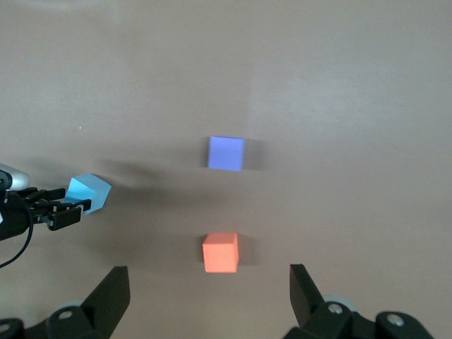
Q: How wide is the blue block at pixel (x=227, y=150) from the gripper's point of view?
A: 6.3 centimetres
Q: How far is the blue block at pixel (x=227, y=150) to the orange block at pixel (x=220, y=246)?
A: 19.2 centimetres
